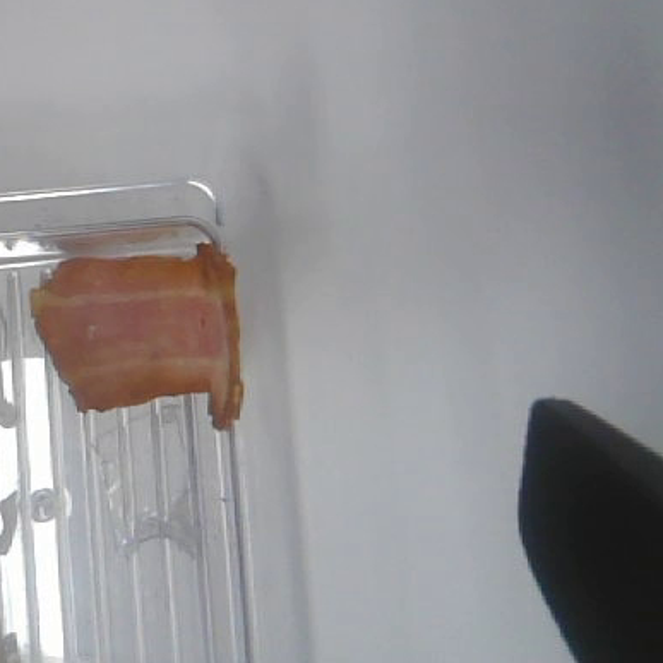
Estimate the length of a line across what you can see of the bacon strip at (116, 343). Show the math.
Real size ~ 6.0 cm
Edge pixels: (48, 349), (238, 333)
Size in the image = sqrt((238 - 48)**2 + (349 - 333)**2) = 191 px
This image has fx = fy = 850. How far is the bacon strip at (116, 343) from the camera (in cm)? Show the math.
Depth = focal length * real size / size in the image = 850 * 6.0 / 191 = 26.7 cm
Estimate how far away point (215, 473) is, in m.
0.272
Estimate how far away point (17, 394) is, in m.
0.277
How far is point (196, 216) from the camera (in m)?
0.256
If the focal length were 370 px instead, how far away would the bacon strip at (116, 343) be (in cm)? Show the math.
Depth = focal length * real size / size in the image = 370 * 6.0 / 191 = 11.6 cm
